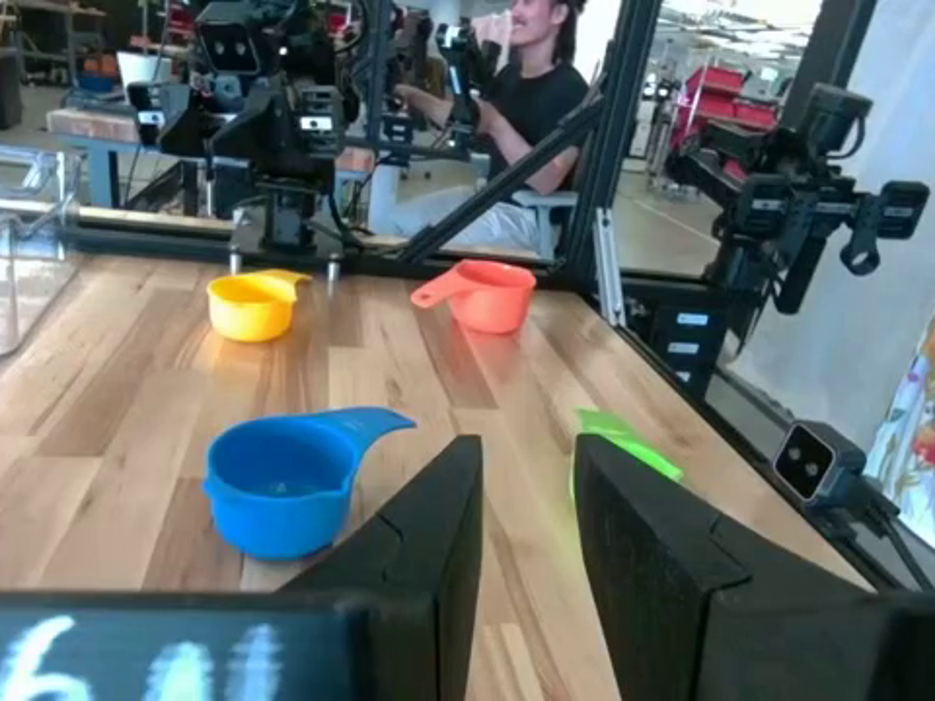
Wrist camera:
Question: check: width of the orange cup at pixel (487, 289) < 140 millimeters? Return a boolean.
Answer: True

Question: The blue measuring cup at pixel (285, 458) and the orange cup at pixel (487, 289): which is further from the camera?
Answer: The orange cup

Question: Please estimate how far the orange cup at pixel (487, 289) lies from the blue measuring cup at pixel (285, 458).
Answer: About 321 millimeters

